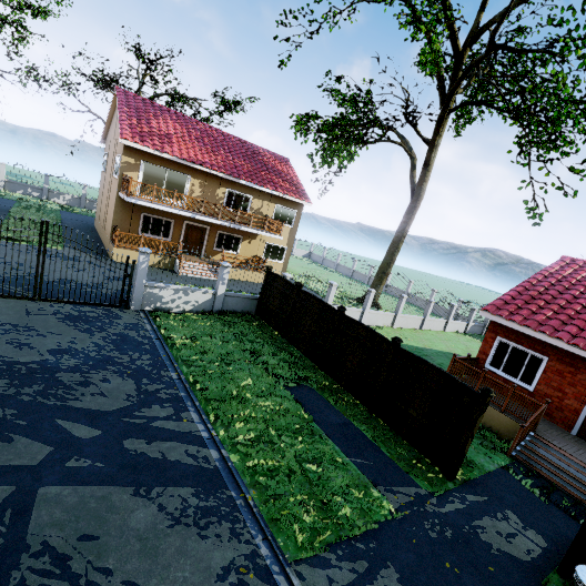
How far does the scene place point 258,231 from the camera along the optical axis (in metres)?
24.5

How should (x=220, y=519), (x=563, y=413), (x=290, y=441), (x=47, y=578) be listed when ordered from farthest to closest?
1. (x=563, y=413)
2. (x=290, y=441)
3. (x=220, y=519)
4. (x=47, y=578)

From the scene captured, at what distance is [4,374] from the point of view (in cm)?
866

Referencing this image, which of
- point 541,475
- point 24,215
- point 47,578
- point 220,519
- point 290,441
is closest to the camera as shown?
point 47,578

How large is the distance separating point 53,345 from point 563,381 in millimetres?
16542

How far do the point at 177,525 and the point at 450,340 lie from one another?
910 inches

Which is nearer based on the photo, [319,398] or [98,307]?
[319,398]

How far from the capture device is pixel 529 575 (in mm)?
6272

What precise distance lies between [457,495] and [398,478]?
1.47 m

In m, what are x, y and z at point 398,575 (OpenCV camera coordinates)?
(1.82, 4.86, 5.72)

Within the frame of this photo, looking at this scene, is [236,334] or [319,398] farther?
[236,334]

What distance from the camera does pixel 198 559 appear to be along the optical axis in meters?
5.35

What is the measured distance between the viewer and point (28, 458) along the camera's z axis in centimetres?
647

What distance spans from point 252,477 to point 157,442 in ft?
7.19

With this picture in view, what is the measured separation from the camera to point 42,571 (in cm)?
475

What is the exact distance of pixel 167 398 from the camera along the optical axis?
367 inches

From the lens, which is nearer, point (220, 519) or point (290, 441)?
point (220, 519)

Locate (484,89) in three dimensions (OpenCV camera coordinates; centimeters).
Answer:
(1642, -1730, 3025)

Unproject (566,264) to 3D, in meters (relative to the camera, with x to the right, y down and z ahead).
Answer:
(12.83, -1.30, 15.86)

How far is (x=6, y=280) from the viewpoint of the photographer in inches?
568

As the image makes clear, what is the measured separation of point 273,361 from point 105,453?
21.4 feet

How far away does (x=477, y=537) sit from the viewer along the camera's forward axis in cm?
693

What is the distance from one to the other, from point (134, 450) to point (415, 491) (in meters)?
6.28
